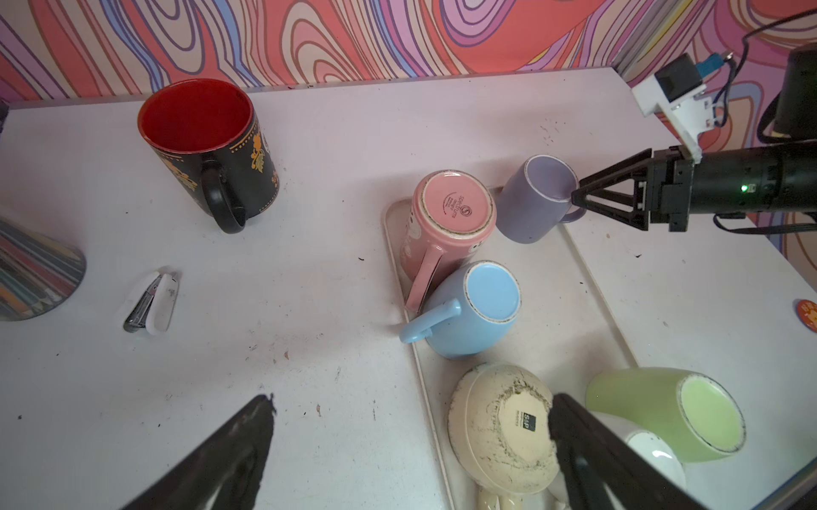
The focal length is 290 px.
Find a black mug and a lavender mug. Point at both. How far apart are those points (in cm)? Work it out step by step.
Black mug: at (197, 123), depth ≈ 33.6 cm
Lavender mug: at (534, 195), depth ≈ 35.0 cm
Gap across the image ≈ 41.1 cm
Depth gap = 35.0 - 33.6 = 1.4 cm
Straight-line distance = √(gap across the image² + depth gap²) = √(41.1² + 1.4²) = 41.1 cm
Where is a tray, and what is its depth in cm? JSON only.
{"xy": [563, 341], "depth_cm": 36.1}
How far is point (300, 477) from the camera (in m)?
0.265
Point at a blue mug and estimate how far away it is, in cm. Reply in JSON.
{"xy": [472, 307], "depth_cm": 24.7}
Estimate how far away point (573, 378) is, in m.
0.342
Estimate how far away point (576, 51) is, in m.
0.660
